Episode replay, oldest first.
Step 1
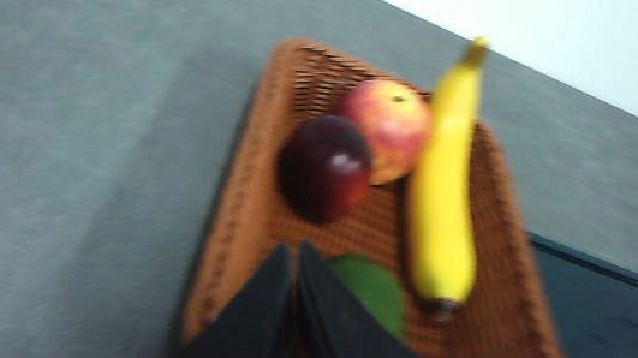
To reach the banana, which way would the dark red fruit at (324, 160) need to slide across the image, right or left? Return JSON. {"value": "right"}
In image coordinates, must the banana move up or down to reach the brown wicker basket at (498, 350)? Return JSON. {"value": "down"}
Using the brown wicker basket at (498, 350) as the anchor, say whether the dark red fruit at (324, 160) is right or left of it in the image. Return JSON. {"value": "left"}
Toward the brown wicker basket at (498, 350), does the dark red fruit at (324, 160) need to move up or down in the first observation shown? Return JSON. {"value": "down"}
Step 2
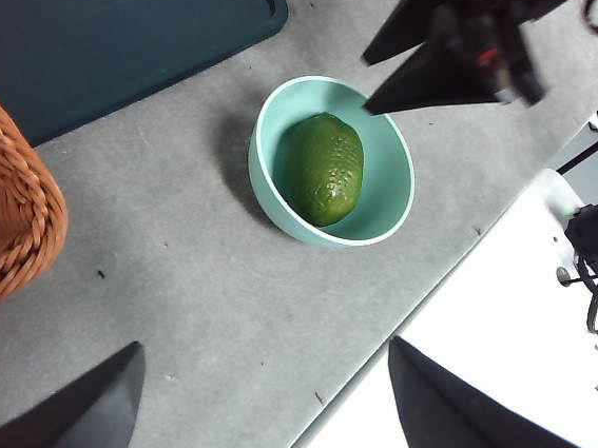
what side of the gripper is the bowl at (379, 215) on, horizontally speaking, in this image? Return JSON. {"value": "right"}
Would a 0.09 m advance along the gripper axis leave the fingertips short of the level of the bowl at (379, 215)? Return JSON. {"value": true}
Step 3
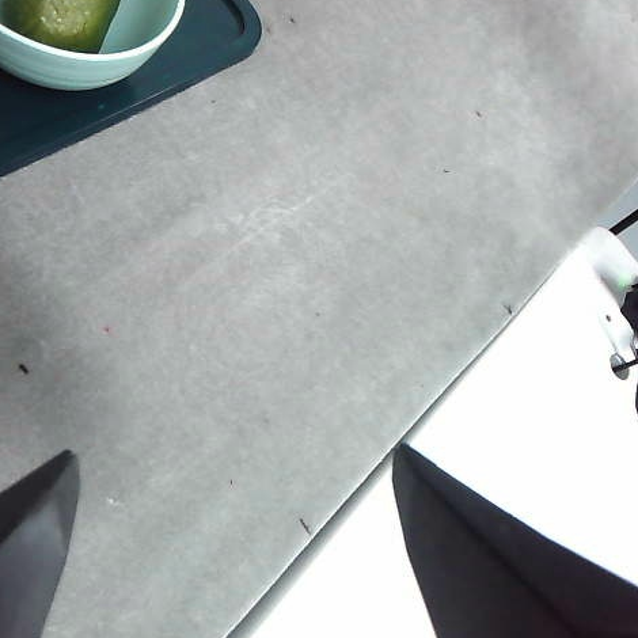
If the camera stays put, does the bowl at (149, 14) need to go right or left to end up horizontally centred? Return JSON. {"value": "right"}
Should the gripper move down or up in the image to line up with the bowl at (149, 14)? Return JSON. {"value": "up"}
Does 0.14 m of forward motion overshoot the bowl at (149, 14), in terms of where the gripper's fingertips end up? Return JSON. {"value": false}
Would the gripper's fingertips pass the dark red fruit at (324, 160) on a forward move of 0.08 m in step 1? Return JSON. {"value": false}
